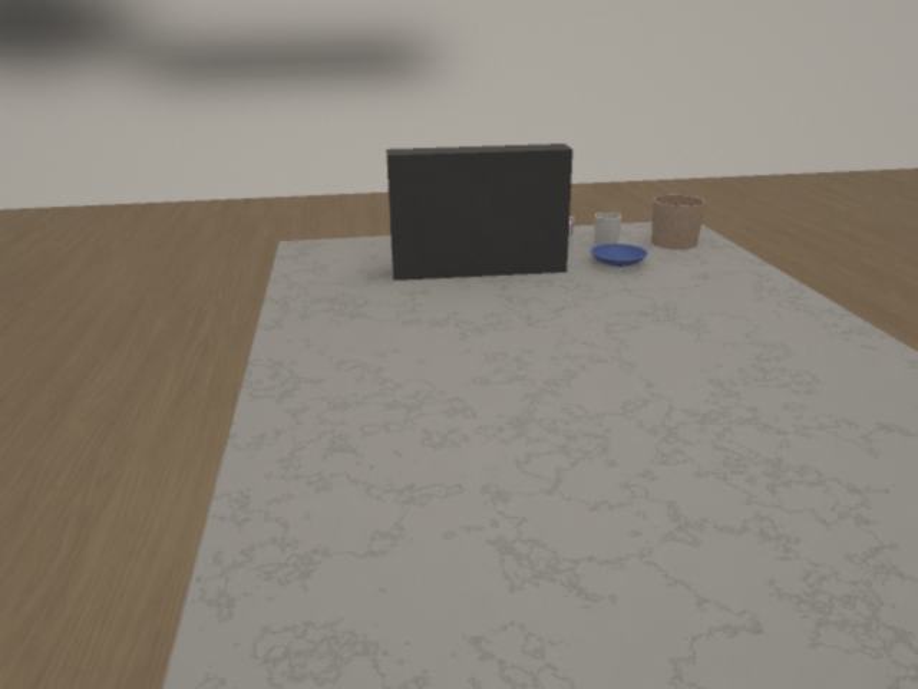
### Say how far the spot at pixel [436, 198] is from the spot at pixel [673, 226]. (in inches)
14.7 inches

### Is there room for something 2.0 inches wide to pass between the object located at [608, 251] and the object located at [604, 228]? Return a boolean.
False

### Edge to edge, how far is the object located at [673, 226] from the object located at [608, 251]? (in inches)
2.5 inches

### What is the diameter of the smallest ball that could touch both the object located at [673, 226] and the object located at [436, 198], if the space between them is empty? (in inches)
6.7 inches

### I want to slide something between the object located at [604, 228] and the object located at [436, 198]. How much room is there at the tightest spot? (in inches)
4.1 inches

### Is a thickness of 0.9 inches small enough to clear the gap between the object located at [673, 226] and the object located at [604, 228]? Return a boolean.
True

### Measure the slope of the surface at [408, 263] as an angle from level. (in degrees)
90 deg

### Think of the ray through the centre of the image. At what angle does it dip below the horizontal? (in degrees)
24 deg

